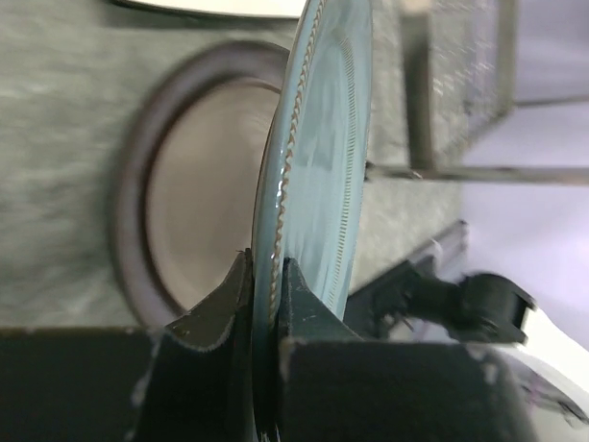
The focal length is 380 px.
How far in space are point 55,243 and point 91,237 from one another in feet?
0.06

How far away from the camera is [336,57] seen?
0.18 meters

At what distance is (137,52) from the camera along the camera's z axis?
0.685ft

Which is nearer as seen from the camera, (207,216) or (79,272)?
(79,272)

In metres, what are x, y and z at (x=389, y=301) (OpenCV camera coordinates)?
(0.125, 0.105, 0.495)

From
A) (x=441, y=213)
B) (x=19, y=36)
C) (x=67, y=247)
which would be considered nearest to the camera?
(x=19, y=36)

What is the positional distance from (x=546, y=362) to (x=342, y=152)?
1.337 ft

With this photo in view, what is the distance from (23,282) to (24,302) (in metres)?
0.01

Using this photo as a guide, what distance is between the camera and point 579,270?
0.65 metres

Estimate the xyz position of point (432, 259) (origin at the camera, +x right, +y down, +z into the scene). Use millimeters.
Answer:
(226, 64, 617)

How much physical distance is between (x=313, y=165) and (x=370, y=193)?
262 mm

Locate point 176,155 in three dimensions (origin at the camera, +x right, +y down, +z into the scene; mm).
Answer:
(-68, -38, 216)

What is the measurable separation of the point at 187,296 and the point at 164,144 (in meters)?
0.10

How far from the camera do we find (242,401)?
6.6cm

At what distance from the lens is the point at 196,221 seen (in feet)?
0.77

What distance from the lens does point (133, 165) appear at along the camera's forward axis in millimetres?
192

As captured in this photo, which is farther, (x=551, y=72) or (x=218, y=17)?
(x=551, y=72)

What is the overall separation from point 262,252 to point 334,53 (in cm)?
12.4

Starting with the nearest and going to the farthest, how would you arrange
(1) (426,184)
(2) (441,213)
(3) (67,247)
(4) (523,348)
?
1. (3) (67,247)
2. (4) (523,348)
3. (1) (426,184)
4. (2) (441,213)

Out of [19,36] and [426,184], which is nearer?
[19,36]

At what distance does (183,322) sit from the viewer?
0.271ft

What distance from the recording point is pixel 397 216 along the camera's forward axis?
0.51 meters

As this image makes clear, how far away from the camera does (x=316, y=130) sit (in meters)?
0.18
